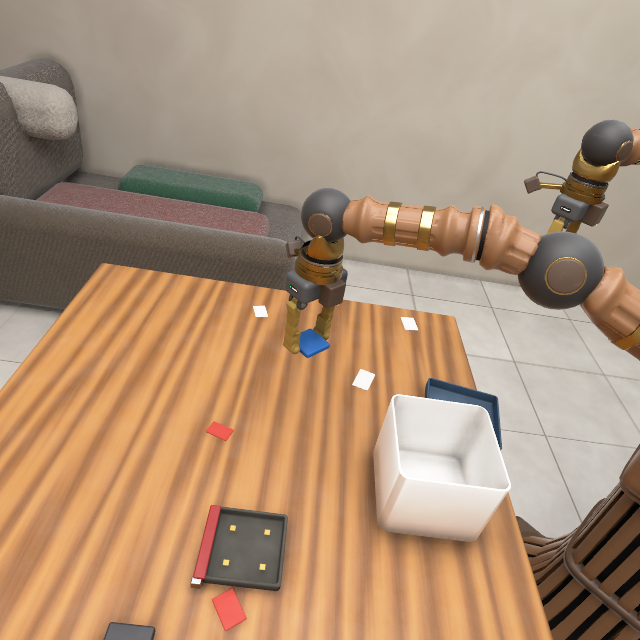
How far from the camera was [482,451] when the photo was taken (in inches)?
30.47

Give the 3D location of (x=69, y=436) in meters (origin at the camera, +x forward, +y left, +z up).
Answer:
(0.788, 0.407, -0.189)

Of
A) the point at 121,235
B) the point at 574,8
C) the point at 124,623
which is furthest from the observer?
the point at 574,8

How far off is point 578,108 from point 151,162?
2.148 meters

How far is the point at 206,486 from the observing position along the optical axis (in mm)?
755

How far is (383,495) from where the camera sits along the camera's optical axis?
2.393ft

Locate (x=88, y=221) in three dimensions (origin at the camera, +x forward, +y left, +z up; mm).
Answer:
(1844, 881, 375)

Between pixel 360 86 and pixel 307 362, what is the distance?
69.56 inches

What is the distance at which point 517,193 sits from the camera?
2.579m

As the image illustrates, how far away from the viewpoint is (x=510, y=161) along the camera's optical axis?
248.0 centimetres

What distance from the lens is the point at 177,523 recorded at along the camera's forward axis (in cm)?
70.1

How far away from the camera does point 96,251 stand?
6.180 ft

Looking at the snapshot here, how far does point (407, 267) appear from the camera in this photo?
2876 millimetres

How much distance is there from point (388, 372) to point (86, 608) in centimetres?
66.1

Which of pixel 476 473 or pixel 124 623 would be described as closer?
pixel 124 623

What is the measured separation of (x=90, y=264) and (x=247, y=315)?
111.7cm

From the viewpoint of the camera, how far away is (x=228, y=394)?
91.3 centimetres

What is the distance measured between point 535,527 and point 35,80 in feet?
8.648

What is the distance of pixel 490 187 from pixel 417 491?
2249mm

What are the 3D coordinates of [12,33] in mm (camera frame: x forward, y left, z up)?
(2227, 1413, 1317)

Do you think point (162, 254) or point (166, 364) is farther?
point (162, 254)

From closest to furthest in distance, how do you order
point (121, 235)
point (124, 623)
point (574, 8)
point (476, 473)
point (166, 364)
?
point (124, 623)
point (476, 473)
point (166, 364)
point (121, 235)
point (574, 8)

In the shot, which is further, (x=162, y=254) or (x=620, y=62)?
(x=620, y=62)
